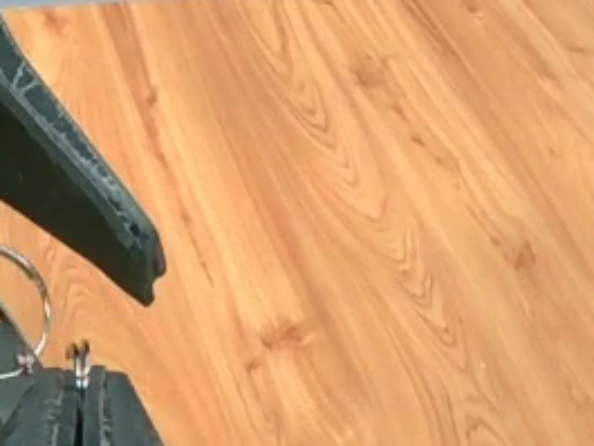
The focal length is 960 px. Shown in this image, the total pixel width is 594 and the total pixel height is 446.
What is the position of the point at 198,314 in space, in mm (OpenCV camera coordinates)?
(-59, 54, 567)

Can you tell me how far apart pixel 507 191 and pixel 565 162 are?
0.200 ft

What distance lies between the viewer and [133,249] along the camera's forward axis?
15.7cm

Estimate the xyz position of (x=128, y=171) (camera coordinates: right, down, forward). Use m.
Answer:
(-0.111, -0.034, 0.628)

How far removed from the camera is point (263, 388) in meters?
0.544

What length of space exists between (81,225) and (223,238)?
450 millimetres

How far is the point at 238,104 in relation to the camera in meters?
0.700

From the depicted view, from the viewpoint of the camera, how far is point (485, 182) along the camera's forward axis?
706mm

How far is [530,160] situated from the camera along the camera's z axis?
0.735 m

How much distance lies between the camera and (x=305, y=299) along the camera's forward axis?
1.953 ft

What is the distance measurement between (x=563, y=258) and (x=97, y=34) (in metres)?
0.359

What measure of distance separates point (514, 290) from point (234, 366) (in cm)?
19.7

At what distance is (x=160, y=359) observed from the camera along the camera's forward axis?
539mm

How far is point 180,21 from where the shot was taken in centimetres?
74.8

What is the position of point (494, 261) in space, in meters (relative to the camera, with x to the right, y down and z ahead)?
(0.121, 0.025, 0.657)

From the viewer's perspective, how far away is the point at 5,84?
0.148 metres

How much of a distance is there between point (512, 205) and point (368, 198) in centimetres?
10.0
